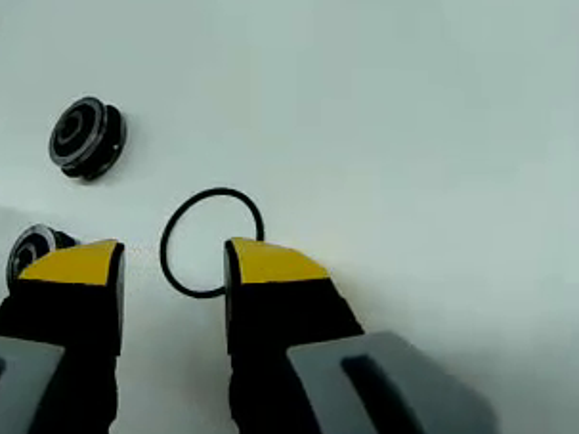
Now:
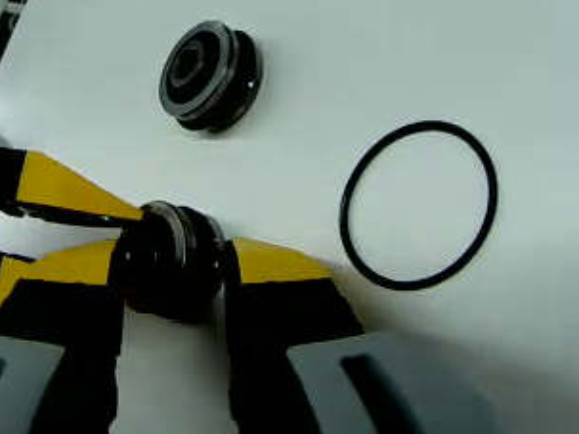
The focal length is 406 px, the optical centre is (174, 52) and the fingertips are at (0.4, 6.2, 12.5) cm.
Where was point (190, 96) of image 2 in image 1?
[69, 151]
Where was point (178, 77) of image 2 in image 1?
[63, 136]
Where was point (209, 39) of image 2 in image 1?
[87, 111]
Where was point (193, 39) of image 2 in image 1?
[77, 109]
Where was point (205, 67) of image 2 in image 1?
[82, 132]
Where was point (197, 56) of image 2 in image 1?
[78, 122]
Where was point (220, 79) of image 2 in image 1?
[92, 142]
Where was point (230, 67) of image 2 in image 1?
[99, 134]
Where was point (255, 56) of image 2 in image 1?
[120, 127]
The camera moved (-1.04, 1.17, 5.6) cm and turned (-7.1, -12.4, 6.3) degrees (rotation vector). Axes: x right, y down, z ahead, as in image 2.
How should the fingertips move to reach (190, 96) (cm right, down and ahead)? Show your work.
Same point in image 1: (69, 151)
Lens distortion: too large to triangulate
Estimated depth: about 14.9 cm
Right of the camera = (x - centre x) * depth / focal length = (190 - 174) * 14.9 / 406 = 0.6 cm
Down from the camera = (y - centre y) * depth / focal length = (96 - 52) * 14.9 / 406 = 1.6 cm
From the fingertips = (right, down, depth) - fingertips = (0.6, 1.6, 14.9) - (0.4, 6.2, 12.5) = (0.2, -4.6, 2.4) cm
Between the fingers? no
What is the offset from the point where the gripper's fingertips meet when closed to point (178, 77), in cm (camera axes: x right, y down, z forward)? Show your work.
Same point in image 1: (63, 136)
Lens distortion: too large to triangulate
Estimated depth: about 15.9 cm
Right of the camera = (x - centre x) * depth / focal length = (178 - 174) * 15.9 / 406 = 0.2 cm
Down from the camera = (y - centre y) * depth / focal length = (77 - 52) * 15.9 / 406 = 1.0 cm
From the fingertips = (right, down, depth) - fingertips = (0.2, 1.0, 15.9) - (0.4, 6.2, 12.5) = (-0.2, -5.2, 3.4) cm
Between the fingers? no
